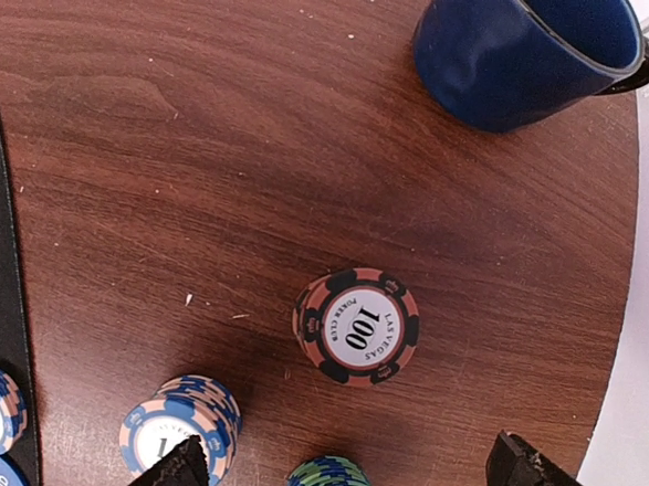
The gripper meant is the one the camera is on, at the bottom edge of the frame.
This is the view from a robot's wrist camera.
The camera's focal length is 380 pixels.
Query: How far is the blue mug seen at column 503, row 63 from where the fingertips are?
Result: approximately 5.8 inches
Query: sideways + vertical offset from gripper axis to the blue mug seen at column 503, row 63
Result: 2.3 inches right and 4.3 inches up
